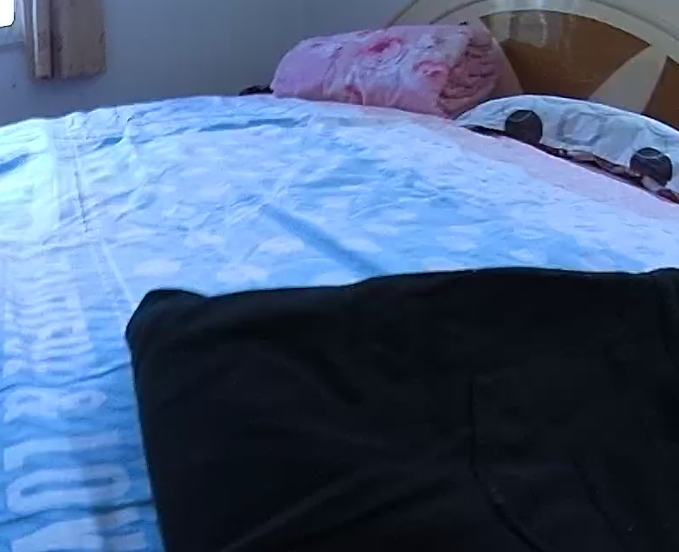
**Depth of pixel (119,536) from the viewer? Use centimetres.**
That's 14.1 centimetres.

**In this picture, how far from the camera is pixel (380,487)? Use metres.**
Roughly 0.138 metres from the viewpoint.

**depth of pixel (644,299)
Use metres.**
Somewhere near 0.217 metres.

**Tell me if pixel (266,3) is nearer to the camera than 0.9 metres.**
No.

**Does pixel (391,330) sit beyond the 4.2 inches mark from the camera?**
Yes.

